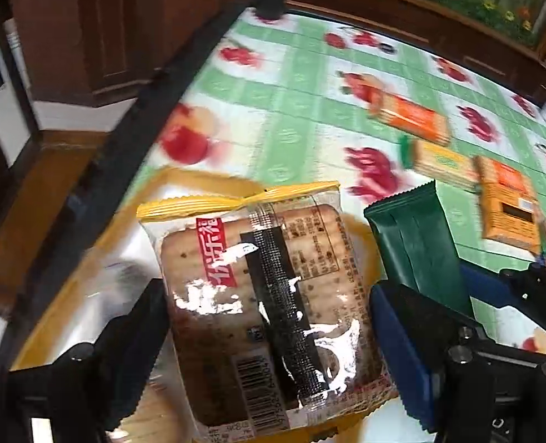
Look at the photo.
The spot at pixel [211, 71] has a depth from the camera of 0.395 m.
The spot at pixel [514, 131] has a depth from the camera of 0.491 m.
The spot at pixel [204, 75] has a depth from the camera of 0.381 m.
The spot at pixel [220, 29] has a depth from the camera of 0.472 m.
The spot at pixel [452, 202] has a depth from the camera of 0.345 m.
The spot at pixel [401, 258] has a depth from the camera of 0.165 m.
